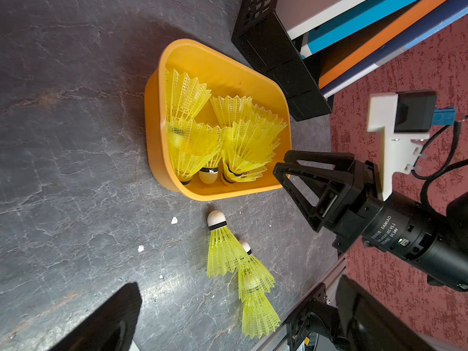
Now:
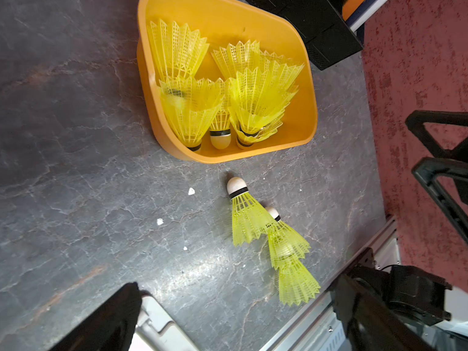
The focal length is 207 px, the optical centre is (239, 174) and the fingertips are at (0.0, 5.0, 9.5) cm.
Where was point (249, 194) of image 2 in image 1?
[227, 228]
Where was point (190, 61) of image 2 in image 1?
[193, 107]
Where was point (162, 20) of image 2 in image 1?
[175, 69]
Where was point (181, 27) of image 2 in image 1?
[191, 79]
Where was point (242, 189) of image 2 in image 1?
[221, 223]
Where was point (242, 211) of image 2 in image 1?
[219, 243]
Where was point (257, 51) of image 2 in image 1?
[249, 105]
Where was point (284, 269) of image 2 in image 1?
[250, 301]
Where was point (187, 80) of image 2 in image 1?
[188, 121]
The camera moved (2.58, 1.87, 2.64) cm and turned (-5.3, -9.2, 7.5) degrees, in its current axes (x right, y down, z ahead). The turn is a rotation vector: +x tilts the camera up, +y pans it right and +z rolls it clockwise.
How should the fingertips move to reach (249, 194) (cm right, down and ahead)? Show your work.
In image 1: (227, 228)
Lens distortion: small
Corrected for the turn = (227, 228) rotated by (5.3, 9.2, -7.5) degrees = (266, 207)
Parallax in x = 266 - 249 = 17 px
Pixels from centre = 266 - 239 = 27 px
Depth = (focal length · move right - pixels from centre · move ahead) / parallax = (207 · 2.58 - 27 · 2.64) / 17 = (534.06 - 71.28) / 17 = 462.78 / 17 = 27.2 cm
Right of the camera ≈ 1.4 cm
Down from the camera ≈ 2.4 cm
Offset = (right, down, depth) - fingertips = (1.4, 2.4, 27.2) - (0.0, 5.0, 9.5) = (1.4, -2.6, 17.7) cm
If I closed now, would that point be between the fingertips? no
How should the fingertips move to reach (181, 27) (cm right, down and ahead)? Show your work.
In image 1: (191, 79)
Lens distortion: small
Corrected for the turn = (191, 79) rotated by (5.3, 9.2, -7.5) degrees = (210, 63)
Parallax in y = 63 - 27 = 36 px
Pixels from centre = 63 - 174 = -111 px
Depth = (focal length · move down - pixels from centre · move ahead) / parallax = (207 · 1.87 - (-111) · 2.64) / 36 = (387.09 - (-293.04)) / 36 = 680.13 / 36 = 18.9 cm
Right of the camera ≈ -5.3 cm
Down from the camera ≈ -12.6 cm
Offset = (right, down, depth) - fingertips = (-5.3, -12.6, 18.9) - (0.0, 5.0, 9.5) = (-5.3, -17.6, 9.4) cm
If I closed now, would that point be between the fingertips? no
